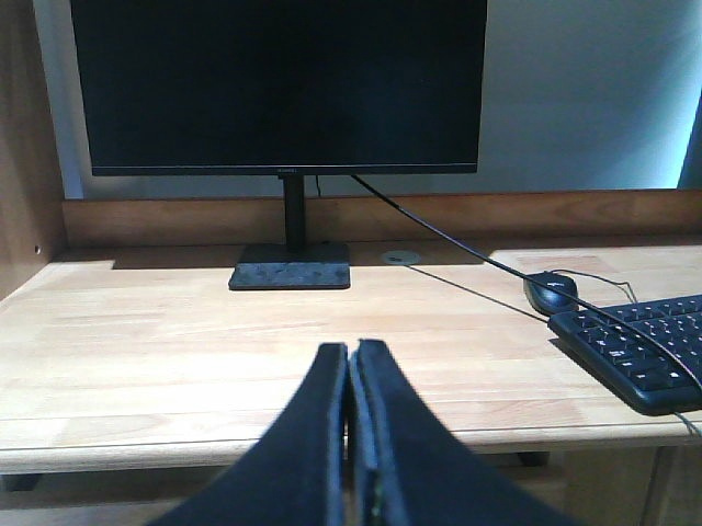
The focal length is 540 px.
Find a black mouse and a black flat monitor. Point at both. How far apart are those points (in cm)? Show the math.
Black mouse: pixel (551, 293), depth ≈ 68.5 cm
Black flat monitor: pixel (279, 83), depth ≈ 72.1 cm
Difference across the image ≈ 44.2 cm
Depth difference = 72.1 − 68.5 = 3.6 cm
Distance = √(difference across the image² + depth difference²) = √(44.2² + 3.6²) = 44.3 cm
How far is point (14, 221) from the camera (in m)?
0.748
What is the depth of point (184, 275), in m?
0.846
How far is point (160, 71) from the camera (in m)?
0.706
